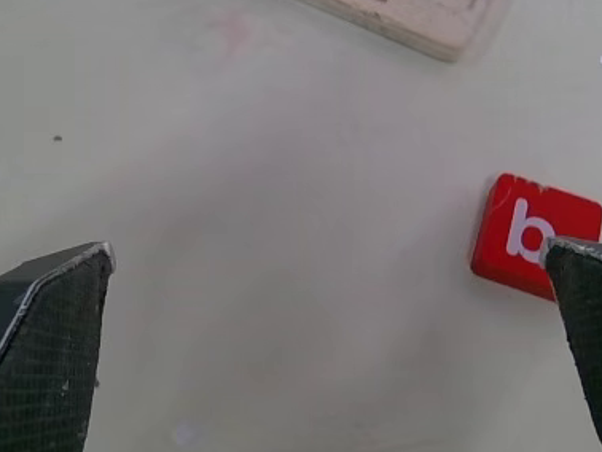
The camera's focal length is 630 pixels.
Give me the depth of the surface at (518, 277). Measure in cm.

~16.4cm

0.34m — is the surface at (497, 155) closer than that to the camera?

yes

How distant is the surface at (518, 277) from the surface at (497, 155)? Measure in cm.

~4.1cm

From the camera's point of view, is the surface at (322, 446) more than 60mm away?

yes

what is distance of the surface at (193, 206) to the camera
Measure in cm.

~17.2cm

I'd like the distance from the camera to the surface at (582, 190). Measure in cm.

~18.0cm

